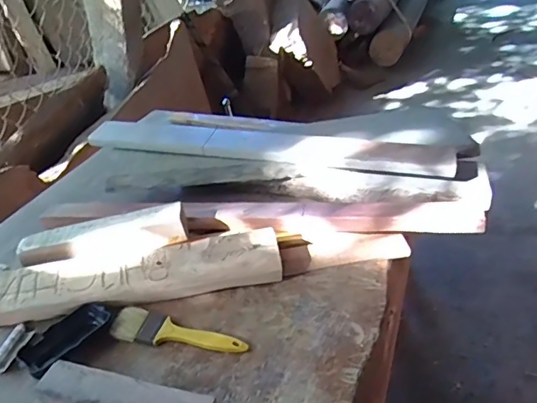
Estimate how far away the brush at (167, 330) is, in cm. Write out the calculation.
Opposite edges: (112, 321), (249, 349)
Physical size across the line of sight ≈ 17.8 cm
Size in pixels = √((249 - 112)² + (349 - 321)²) = 140 px
Focal length ≈ 480 px
Depth = focal length × physical size / size in pixels = 480 × 17.8 / 140 = 61.0 cm
